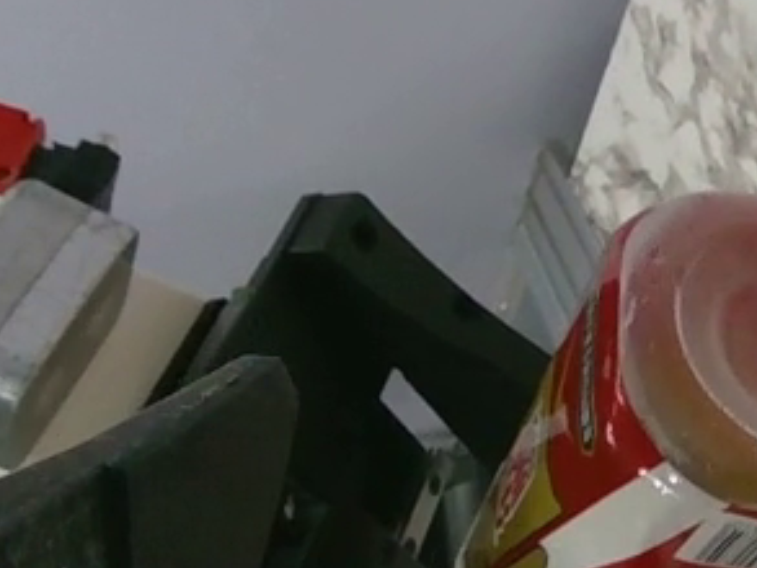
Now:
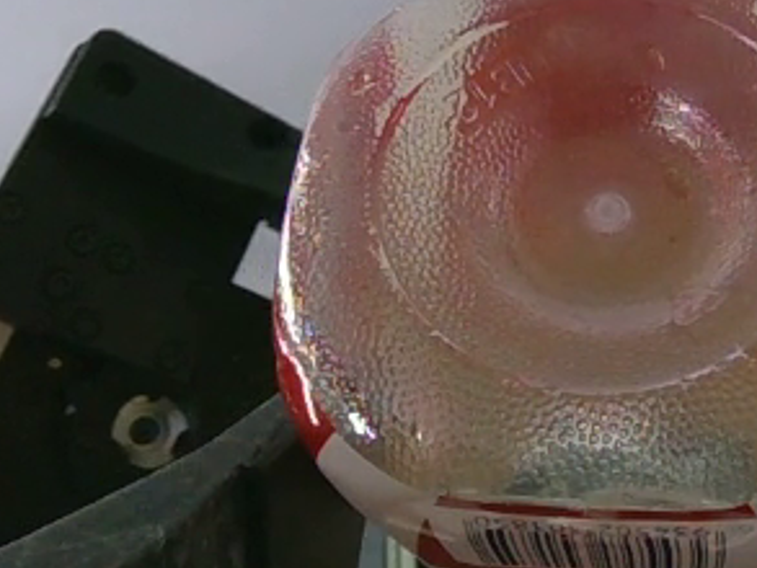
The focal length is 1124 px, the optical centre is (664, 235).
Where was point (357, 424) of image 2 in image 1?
moved
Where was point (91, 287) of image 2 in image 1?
moved
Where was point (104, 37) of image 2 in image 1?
moved
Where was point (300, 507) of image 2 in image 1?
on the gripper
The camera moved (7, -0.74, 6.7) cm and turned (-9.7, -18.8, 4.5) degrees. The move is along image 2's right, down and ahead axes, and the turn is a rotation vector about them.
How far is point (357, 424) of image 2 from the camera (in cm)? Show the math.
In image 1: it moved, so can't triangulate
Depth by eye ~ 10.2 cm
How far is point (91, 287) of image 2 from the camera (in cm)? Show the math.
In image 1: it moved, so can't triangulate
Depth by eye ~ 23.2 cm
